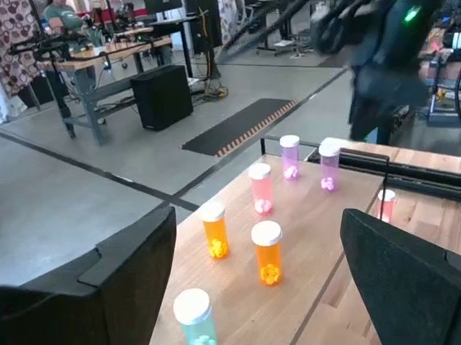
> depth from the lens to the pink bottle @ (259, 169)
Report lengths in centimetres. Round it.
Roughly 40 cm from the viewpoint.
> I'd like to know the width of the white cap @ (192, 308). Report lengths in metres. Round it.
I'd estimate 0.03 m.
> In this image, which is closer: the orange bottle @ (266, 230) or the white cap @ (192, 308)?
Closer: the white cap
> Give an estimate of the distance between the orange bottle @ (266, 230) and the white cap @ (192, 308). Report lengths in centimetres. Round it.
It's about 10 cm.
